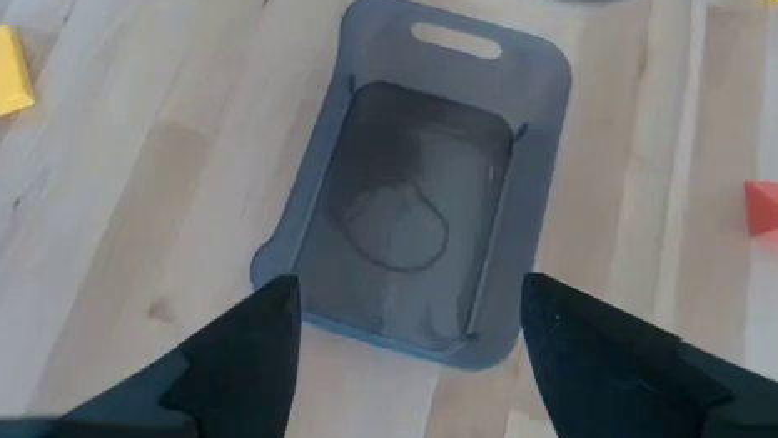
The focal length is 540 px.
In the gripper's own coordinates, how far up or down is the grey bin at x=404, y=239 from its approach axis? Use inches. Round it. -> down: 4 in
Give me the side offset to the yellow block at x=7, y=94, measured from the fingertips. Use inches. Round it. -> left: 10 in
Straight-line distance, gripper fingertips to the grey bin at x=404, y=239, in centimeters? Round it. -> 26 cm
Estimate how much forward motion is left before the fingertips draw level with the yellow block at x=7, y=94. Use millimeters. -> 283 mm
